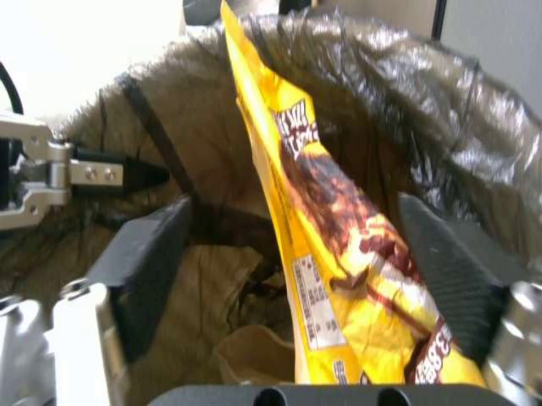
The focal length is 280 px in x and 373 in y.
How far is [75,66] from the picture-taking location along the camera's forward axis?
1.401 feet

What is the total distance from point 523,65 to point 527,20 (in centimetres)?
5.9

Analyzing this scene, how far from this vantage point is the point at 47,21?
1.320ft

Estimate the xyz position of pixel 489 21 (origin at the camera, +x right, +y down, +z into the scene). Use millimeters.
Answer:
(445, -277, 558)

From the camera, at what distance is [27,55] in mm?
394

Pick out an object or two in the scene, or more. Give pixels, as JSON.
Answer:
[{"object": "packet", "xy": [339, 265]}]

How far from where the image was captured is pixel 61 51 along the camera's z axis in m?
0.414

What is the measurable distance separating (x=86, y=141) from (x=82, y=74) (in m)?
0.376

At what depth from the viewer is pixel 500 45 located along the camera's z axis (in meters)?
0.551

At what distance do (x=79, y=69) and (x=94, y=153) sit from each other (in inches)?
14.93

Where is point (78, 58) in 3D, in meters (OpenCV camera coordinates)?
(-0.300, -0.168, 0.427)

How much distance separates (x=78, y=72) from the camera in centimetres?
43.0

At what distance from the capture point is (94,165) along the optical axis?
14.5 cm

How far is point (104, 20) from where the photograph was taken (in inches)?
17.17
